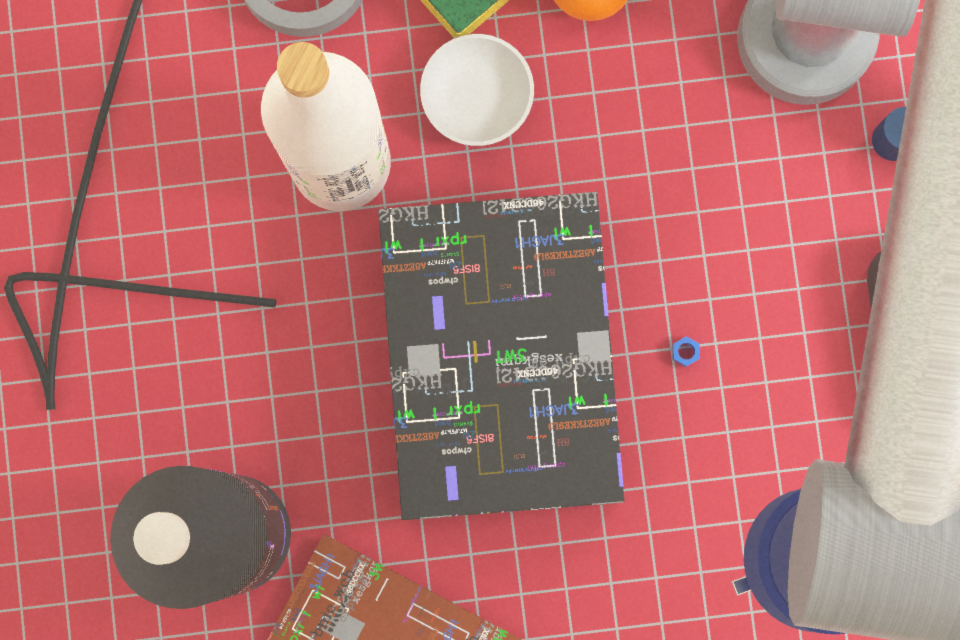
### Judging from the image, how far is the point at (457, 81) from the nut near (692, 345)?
0.27m

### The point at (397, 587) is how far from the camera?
1.38m

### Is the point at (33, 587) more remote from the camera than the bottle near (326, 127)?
yes

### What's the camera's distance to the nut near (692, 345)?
1.40m

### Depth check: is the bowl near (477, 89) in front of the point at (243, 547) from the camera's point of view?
no

